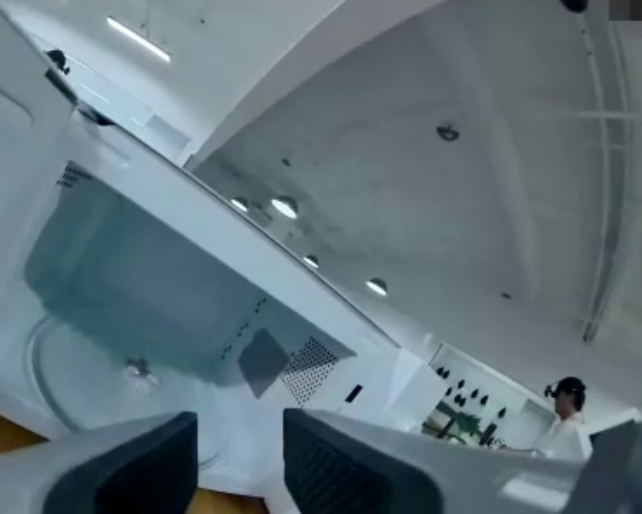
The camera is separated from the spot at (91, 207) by 239 millimeters.
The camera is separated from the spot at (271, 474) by 224 millimeters.
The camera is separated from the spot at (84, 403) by 139 millimeters.
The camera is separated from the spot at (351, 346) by 237 millimeters.
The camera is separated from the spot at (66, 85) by 74 millimeters.
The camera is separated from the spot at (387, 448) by 70 millimeters.
